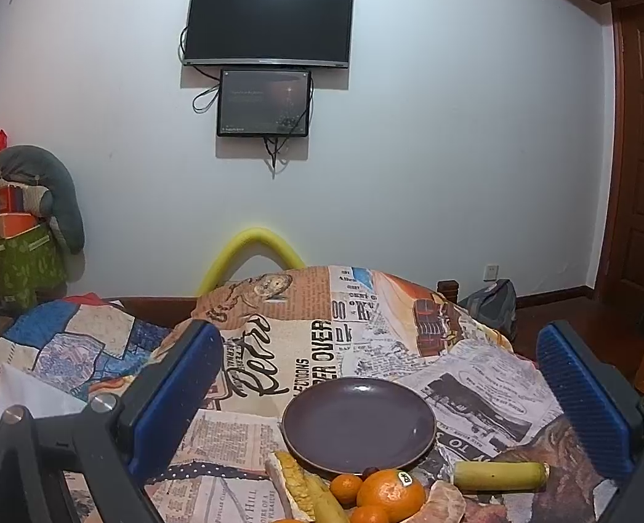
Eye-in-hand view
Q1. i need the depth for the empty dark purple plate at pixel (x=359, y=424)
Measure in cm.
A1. 47cm

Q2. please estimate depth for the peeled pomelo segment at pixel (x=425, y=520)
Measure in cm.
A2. 28cm

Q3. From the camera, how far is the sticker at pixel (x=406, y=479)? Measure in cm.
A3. 32cm

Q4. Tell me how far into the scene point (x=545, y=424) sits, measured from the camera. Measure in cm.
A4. 44cm

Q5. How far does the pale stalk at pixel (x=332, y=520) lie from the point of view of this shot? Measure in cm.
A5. 29cm

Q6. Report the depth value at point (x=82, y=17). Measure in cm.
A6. 127cm

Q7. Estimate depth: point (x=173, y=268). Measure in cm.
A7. 170cm

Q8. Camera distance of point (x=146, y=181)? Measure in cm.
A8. 157cm

